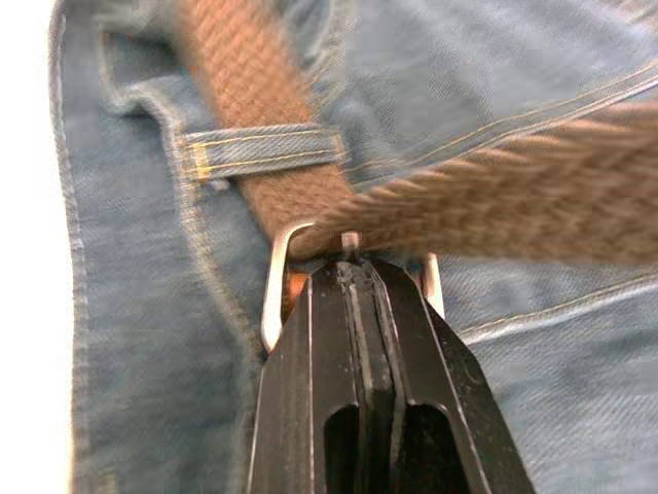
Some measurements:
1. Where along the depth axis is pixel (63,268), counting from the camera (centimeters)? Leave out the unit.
12.6
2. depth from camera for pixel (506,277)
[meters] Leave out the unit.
0.107
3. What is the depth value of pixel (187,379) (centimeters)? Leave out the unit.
10.3
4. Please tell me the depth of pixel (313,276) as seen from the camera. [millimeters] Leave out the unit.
75
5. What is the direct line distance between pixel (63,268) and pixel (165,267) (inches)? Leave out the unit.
1.4
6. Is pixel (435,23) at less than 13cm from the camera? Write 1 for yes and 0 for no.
0
